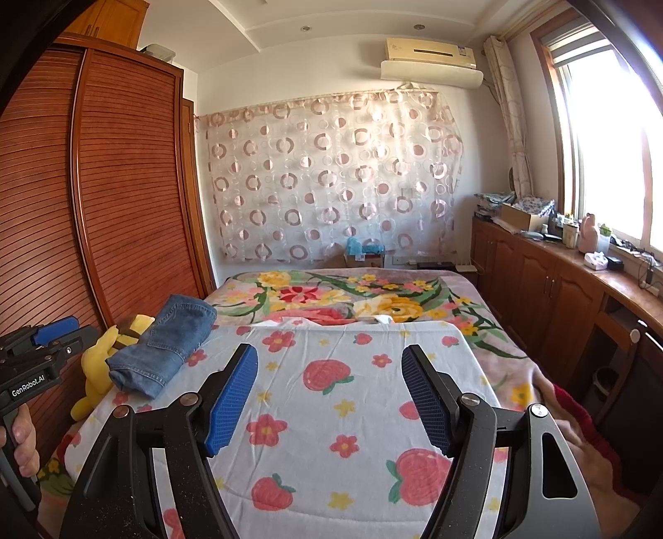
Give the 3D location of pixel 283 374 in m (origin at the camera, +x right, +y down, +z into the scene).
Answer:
(-0.081, 0.161, 0.465)

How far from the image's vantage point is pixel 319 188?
6.550 feet

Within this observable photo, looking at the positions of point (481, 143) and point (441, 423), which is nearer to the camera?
point (441, 423)

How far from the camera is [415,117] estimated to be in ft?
5.49

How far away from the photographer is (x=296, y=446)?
0.32 metres

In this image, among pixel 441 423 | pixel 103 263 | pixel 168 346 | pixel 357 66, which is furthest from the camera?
pixel 357 66

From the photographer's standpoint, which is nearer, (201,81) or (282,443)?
(282,443)

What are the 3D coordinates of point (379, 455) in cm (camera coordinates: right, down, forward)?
(7.1, 22.7, 29.8)

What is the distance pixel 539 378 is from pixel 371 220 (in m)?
1.73

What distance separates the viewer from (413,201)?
1.94 m

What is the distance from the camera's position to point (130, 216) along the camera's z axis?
0.82 meters

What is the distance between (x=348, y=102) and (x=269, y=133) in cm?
68.1

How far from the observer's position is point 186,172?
1.17 meters

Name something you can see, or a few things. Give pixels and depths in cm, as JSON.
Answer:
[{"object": "floral blanket", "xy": [332, 298], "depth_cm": 128.7}, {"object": "circle-patterned curtain", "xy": [332, 178], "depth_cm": 195.6}]

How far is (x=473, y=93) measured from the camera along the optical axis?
1492 mm

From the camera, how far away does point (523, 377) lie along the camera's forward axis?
0.63m

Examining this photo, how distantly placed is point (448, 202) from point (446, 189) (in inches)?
4.32

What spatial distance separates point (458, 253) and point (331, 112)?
1.55m
